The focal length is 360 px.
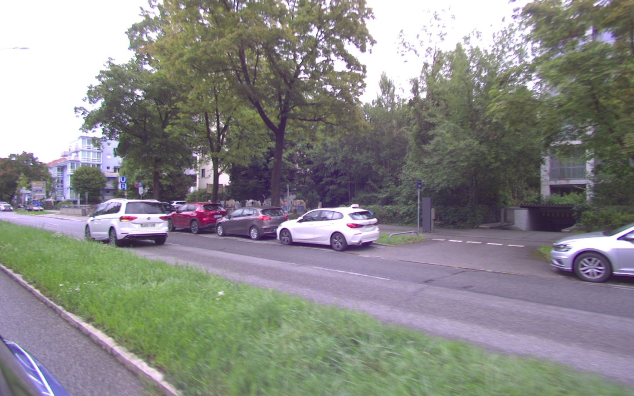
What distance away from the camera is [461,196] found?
20562 mm

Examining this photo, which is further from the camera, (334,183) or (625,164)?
(334,183)

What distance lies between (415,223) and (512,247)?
9112 mm

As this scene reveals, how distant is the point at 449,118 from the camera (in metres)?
19.8

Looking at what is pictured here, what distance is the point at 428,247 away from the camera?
12459mm

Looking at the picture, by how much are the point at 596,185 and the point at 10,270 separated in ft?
93.8

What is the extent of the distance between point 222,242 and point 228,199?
26143mm

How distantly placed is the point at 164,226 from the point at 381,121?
22.0 meters

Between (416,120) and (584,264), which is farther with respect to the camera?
(416,120)

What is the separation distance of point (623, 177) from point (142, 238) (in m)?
24.5

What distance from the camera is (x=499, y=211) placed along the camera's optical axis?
22568 millimetres

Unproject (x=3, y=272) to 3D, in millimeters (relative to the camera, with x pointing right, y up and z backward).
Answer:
(-6325, -1463, -7310)

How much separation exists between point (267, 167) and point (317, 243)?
29.4 m

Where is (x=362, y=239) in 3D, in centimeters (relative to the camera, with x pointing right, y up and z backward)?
(151, -137, -1193)

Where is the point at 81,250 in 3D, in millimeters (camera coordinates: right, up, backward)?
(-5959, -1284, -9112)

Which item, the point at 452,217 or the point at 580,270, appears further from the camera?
the point at 452,217

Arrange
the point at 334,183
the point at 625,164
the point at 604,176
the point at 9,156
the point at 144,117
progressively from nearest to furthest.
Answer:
the point at 625,164, the point at 604,176, the point at 144,117, the point at 334,183, the point at 9,156

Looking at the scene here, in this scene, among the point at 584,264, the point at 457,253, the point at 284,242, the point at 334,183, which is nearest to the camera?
the point at 584,264

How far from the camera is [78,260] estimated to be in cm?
749

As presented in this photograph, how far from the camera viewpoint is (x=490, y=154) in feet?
53.0

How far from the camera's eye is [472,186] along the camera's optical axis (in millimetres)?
19305

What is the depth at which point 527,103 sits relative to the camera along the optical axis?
33.3ft

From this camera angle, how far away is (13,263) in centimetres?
722
